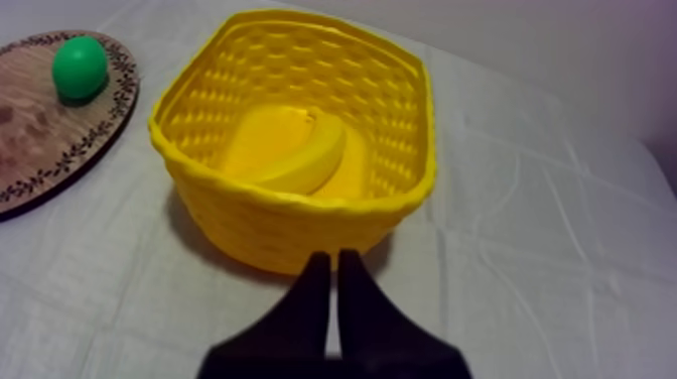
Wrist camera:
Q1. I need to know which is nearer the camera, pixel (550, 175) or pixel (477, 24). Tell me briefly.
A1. Pixel (550, 175) is in front.

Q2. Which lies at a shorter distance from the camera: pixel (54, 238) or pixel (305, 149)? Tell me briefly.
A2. Should be pixel (54, 238).

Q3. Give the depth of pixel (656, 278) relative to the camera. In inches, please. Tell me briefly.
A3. Roughly 15.6 in from the viewpoint.

